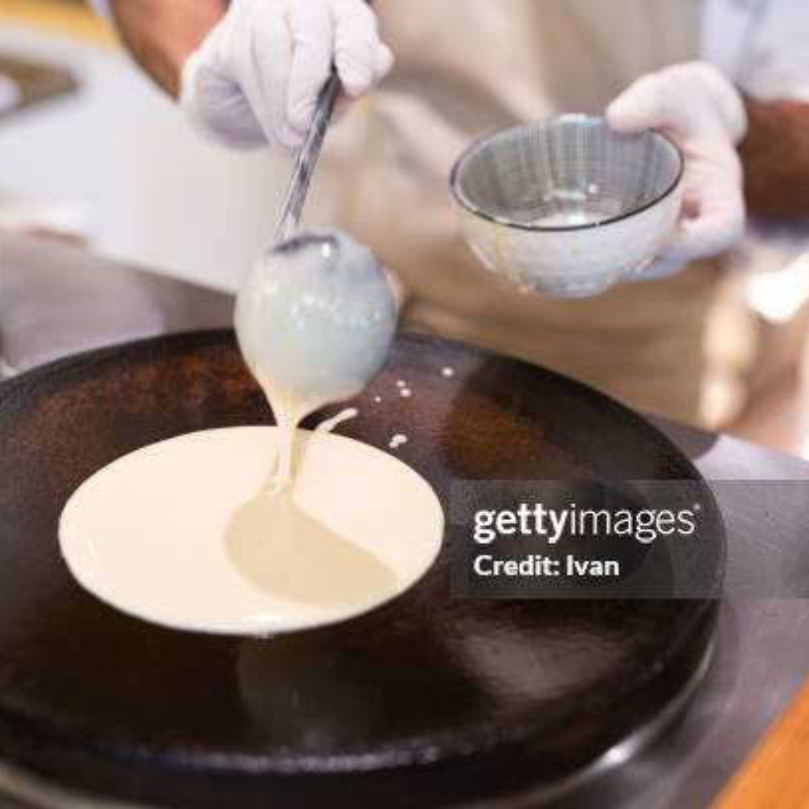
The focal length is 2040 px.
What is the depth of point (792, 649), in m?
0.962
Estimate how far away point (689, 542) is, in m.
0.978
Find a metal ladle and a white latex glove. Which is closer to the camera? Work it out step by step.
Metal ladle: at (316, 298), depth ≈ 98.7 cm
White latex glove: at (702, 151), depth ≈ 117.9 cm
Depths: 98.7 < 117.9
Answer: metal ladle
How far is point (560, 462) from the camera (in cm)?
104.3
